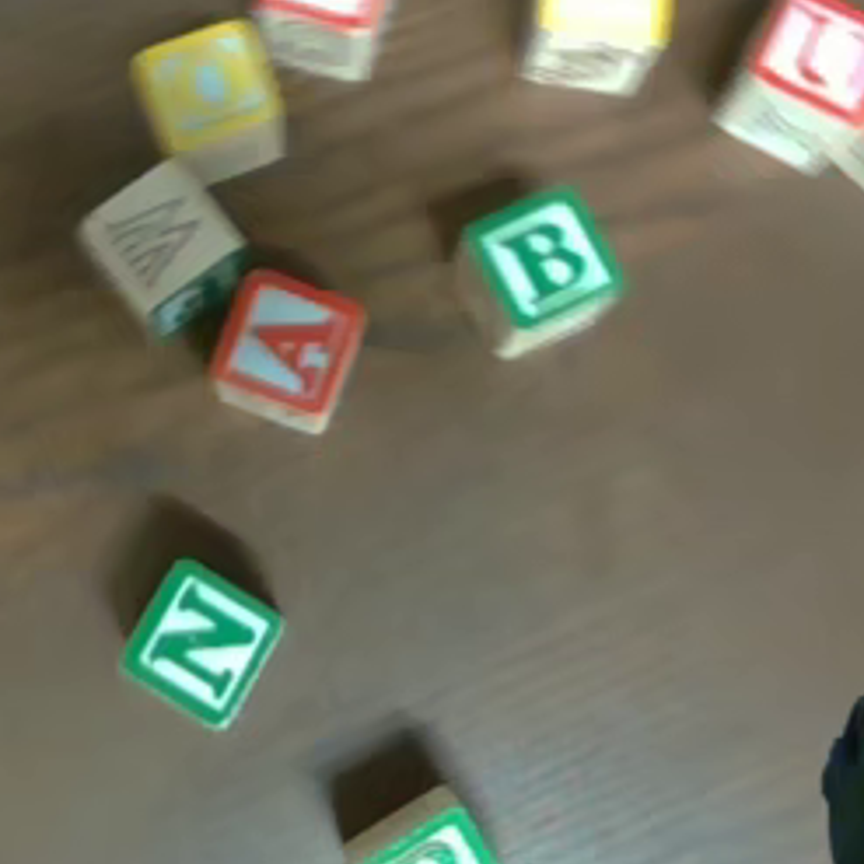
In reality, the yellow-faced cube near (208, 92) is 1.3 in wide.
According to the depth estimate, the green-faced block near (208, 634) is 10.3 in from the camera.
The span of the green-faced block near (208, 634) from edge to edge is 1.2 in.
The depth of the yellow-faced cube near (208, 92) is 11.5 in.
